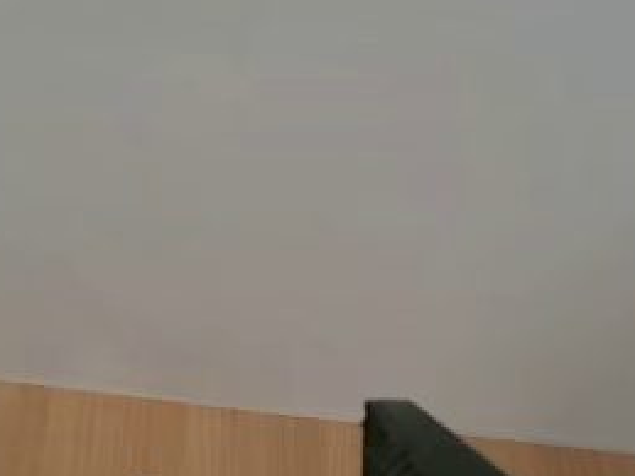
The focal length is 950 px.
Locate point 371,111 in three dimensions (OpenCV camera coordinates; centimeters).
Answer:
(2.4, -5.8, 44.1)

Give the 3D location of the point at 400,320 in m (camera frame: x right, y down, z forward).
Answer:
(0.044, 0.044, 0.532)

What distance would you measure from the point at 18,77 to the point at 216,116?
93mm

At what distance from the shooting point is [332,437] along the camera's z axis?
576 mm

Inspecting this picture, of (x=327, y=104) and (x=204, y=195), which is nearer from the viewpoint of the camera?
(x=327, y=104)

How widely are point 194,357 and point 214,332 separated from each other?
0.025 m

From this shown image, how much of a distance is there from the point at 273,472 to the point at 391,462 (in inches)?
18.00

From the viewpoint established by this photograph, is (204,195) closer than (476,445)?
Yes

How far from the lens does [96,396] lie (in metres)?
0.565

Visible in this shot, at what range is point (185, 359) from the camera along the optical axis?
1.809ft

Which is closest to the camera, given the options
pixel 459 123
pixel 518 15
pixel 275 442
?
pixel 518 15

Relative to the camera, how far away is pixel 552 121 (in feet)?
1.471

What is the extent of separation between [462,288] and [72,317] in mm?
214

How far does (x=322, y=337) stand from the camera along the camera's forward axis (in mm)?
540

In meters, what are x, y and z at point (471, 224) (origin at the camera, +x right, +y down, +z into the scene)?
(0.076, -0.007, 0.489)

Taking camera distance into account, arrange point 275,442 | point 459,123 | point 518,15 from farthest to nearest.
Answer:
point 275,442 → point 459,123 → point 518,15

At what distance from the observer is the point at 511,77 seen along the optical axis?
1.418 ft

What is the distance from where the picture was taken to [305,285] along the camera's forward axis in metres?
0.514

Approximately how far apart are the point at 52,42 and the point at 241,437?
10.41 inches

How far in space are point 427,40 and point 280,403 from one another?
0.834ft

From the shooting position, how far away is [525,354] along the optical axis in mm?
552

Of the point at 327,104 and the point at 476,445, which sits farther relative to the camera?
the point at 476,445

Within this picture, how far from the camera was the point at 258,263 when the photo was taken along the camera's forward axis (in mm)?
502
